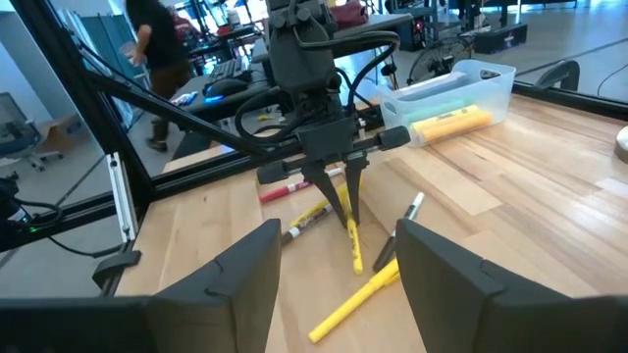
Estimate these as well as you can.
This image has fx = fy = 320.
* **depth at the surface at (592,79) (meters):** 2.482
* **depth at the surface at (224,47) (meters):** 3.425
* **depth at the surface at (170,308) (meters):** 0.036
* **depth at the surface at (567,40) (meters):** 3.362
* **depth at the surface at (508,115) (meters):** 0.541
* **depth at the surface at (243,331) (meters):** 0.064
